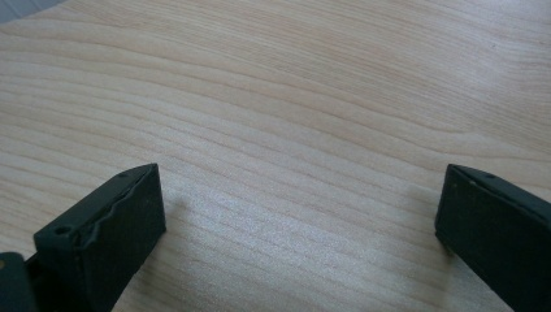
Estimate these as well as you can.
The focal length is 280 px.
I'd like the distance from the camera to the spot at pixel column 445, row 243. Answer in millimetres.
approx. 89 millimetres

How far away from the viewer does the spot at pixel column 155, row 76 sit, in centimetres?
approx. 12.4 centimetres

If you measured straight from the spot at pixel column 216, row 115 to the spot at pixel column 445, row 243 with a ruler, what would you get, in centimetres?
approx. 9.3 centimetres

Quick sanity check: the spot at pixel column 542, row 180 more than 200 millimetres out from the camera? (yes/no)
no

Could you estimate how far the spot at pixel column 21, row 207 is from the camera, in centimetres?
approx. 9.8 centimetres

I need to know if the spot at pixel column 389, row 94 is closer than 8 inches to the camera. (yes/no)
yes

